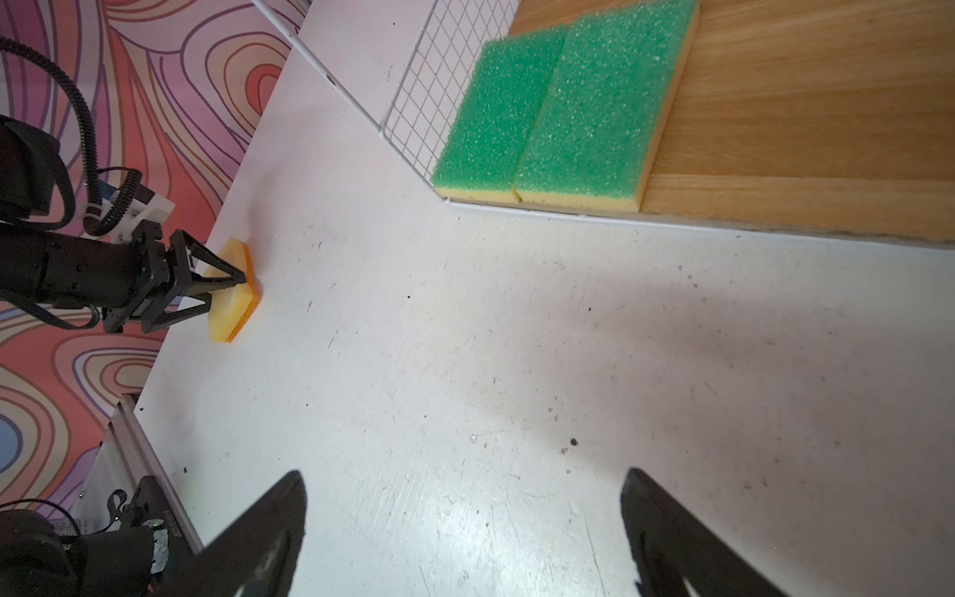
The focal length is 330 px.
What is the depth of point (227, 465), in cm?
33.6
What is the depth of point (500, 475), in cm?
19.4
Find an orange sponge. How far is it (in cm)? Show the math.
Pixel: (234, 301)
Edge pixels: (228, 342), (245, 244)
Size in the image = sqrt((245 - 228)^2 + (342 - 244)^2) = 99 px
Actual size ≈ 12.3 cm
Distance = focal length * actual size / size in the image = 330 * 12.3 / 99 = 41.0 cm
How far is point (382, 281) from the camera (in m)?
0.294
